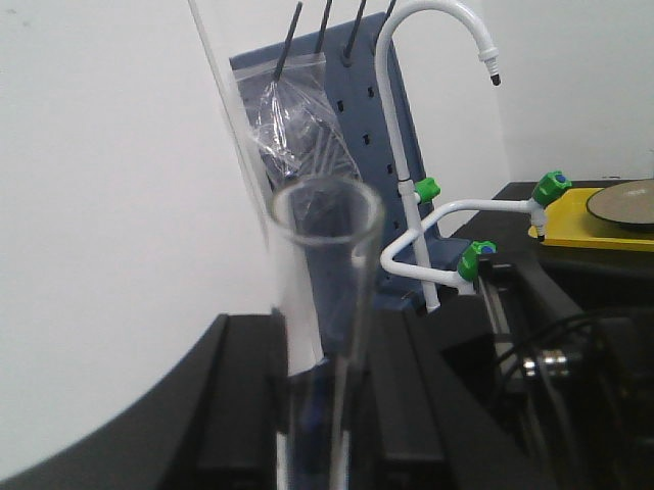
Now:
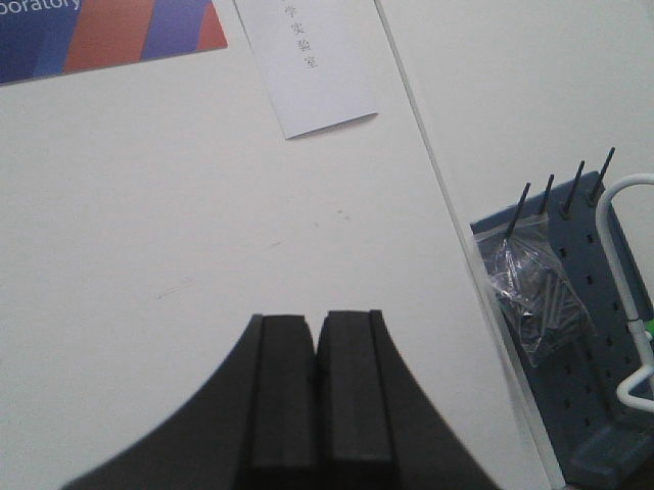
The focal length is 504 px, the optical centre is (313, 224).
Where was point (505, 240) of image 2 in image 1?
[272, 83]
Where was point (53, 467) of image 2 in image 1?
out of view
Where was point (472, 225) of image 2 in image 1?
[231, 59]
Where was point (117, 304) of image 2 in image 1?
out of view
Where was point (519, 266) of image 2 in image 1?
[287, 118]
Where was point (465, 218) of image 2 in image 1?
[222, 50]
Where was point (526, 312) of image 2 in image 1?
[290, 172]
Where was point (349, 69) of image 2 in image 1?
out of view
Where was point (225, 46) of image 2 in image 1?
out of view
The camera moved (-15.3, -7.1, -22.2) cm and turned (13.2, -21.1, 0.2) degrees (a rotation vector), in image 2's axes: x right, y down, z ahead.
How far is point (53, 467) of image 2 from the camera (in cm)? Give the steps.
Match in image 1: out of view, so can't triangulate
Depth by eye ≈ 69.1 cm
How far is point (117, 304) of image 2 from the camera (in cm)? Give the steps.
Match in image 1: out of view, so can't triangulate
Depth by eye ≈ 75.2 cm
